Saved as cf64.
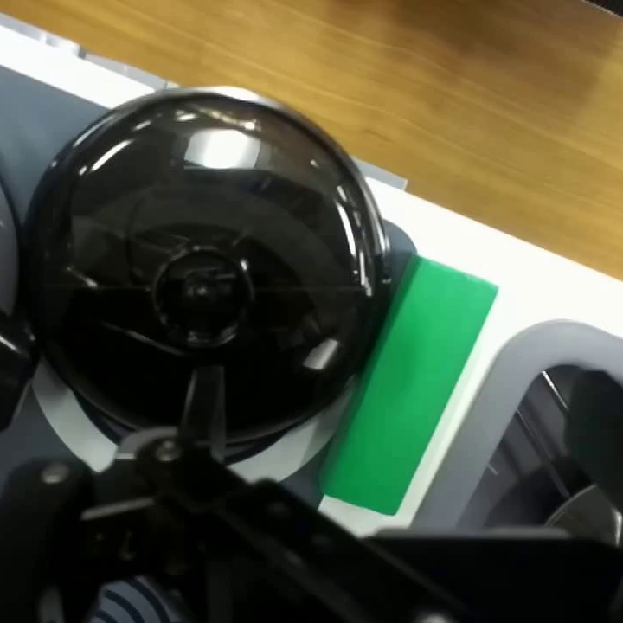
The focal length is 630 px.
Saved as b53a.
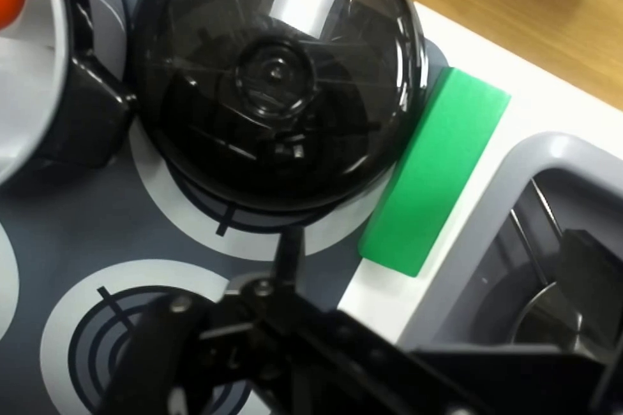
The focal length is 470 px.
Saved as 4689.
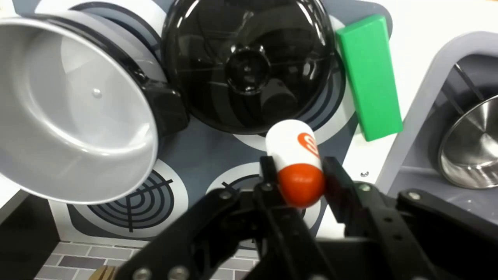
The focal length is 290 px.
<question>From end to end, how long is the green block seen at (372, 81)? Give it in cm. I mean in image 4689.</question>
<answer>About 9.1 centimeters, I think.</answer>
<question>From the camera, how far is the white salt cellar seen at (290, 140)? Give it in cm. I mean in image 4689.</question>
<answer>Roughly 17.6 centimeters from the viewpoint.</answer>
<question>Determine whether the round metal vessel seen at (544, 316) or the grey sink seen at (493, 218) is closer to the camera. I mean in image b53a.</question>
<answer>The closer one is the grey sink.</answer>
